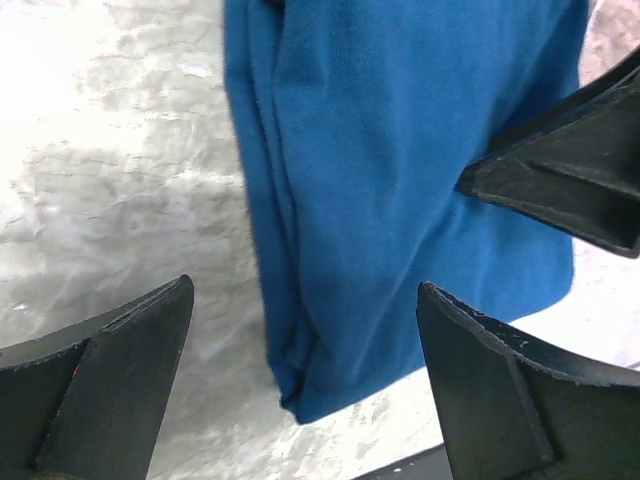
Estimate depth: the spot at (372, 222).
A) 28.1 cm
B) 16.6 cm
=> B
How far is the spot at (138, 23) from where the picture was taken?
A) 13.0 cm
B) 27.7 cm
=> A
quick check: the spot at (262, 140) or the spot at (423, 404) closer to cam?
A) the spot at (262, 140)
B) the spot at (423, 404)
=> A
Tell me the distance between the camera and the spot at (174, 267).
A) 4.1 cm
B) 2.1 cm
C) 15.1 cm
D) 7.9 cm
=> C
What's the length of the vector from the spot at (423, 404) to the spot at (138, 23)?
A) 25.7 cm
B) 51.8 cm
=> A
